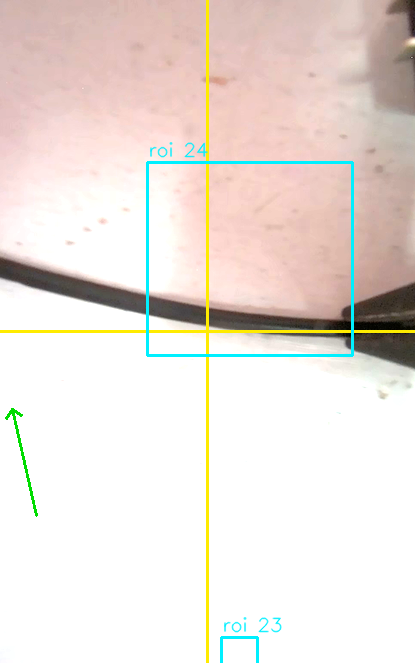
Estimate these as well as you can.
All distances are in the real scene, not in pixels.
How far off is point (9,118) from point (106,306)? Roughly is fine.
Estimated: 6 cm.
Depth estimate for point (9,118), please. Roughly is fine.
Roughly 8 cm from the viewpoint.
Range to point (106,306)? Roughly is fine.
Around 9 cm.
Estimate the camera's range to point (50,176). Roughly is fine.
Close to 8 cm.
